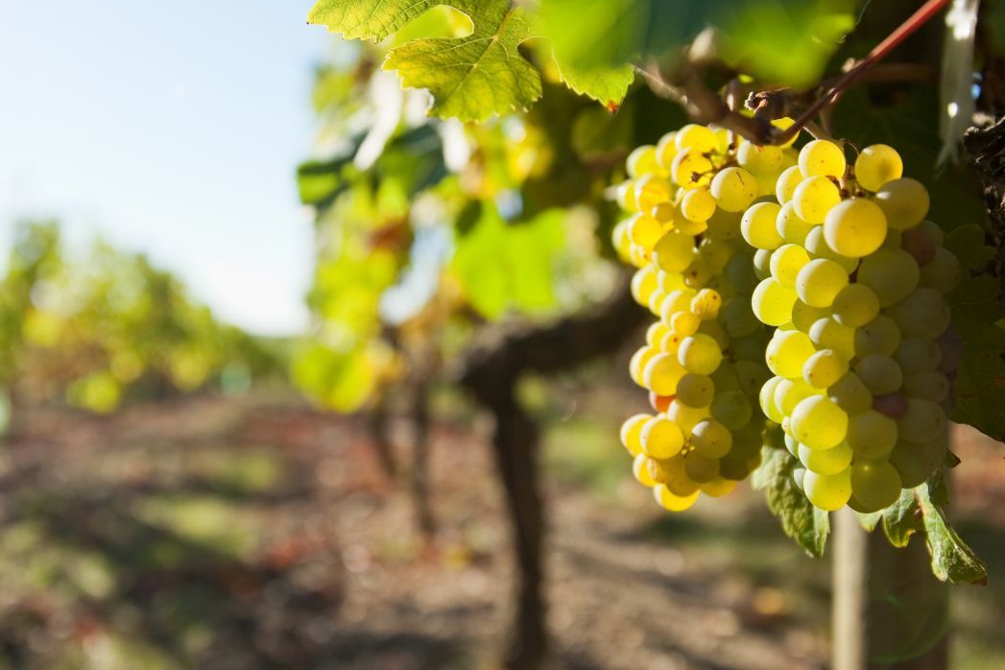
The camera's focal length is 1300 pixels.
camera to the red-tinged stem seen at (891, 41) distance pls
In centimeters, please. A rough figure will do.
47 centimeters
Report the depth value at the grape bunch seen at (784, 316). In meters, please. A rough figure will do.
0.48 meters
